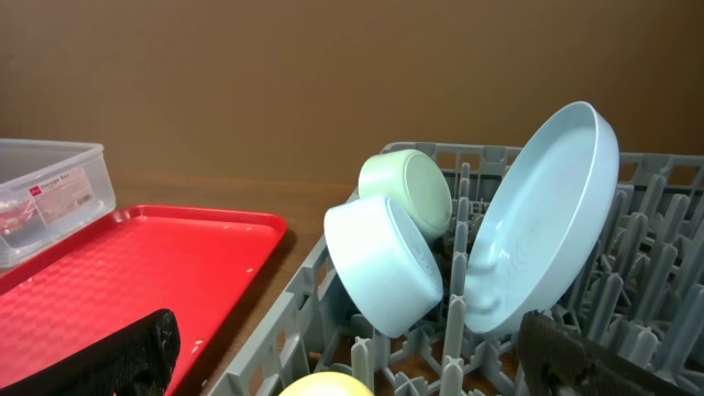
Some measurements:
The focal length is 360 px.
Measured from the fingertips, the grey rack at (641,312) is 357 millimetres away.
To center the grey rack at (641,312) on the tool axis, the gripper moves 265 millimetres to the right and 158 millimetres down.
